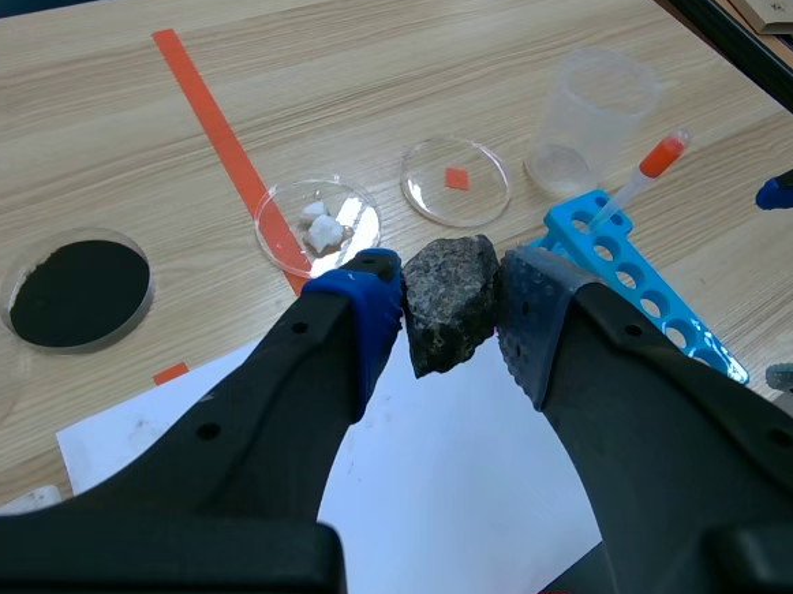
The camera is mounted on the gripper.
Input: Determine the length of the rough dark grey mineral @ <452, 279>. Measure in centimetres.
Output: 3.5
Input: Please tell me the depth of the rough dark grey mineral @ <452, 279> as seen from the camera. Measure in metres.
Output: 0.144
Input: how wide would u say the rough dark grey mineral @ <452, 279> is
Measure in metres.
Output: 0.025
